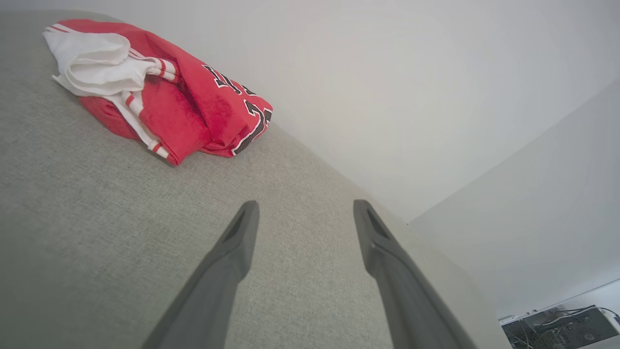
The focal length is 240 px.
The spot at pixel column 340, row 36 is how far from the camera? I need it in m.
0.553
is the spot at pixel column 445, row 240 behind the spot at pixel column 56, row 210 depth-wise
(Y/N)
Y
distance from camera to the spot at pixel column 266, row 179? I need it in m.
0.295
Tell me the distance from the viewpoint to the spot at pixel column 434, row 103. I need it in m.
0.619
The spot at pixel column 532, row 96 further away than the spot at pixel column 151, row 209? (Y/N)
Y
